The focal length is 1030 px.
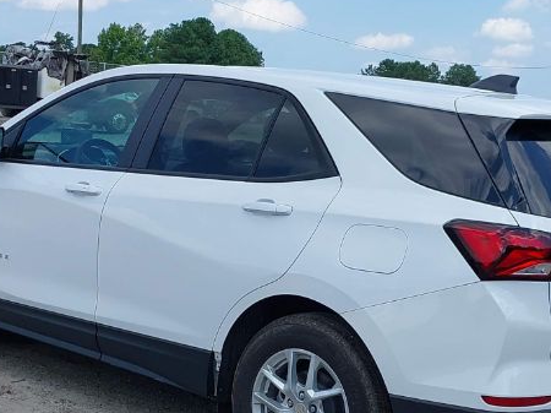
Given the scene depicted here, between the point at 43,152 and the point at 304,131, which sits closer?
the point at 304,131

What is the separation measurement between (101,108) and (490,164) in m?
2.30

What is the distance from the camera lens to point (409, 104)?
4.29 m

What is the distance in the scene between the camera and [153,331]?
4786 millimetres

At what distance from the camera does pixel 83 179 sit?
5.21m

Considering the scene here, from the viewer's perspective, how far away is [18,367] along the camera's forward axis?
5992mm

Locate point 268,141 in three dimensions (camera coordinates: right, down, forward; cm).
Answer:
(-3, -29, 461)

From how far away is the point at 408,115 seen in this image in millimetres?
4265

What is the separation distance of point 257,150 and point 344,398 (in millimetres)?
1217

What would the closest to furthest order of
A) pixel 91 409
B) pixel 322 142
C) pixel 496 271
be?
1. pixel 496 271
2. pixel 322 142
3. pixel 91 409

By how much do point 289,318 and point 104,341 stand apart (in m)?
1.18

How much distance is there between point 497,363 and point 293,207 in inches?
43.3

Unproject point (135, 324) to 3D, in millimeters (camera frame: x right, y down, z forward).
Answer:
(-664, 557, 4864)

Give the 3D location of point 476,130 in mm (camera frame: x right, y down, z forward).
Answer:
(788, -296, 4065)

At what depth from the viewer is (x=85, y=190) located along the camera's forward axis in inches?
203

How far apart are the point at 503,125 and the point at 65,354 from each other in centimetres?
343

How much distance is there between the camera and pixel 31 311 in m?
5.39

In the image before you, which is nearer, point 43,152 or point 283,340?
point 283,340

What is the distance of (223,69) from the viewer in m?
5.12

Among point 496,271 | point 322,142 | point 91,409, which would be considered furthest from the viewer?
point 91,409

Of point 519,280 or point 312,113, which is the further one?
point 312,113

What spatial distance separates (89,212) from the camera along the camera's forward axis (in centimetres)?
510

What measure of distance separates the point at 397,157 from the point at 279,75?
0.86m
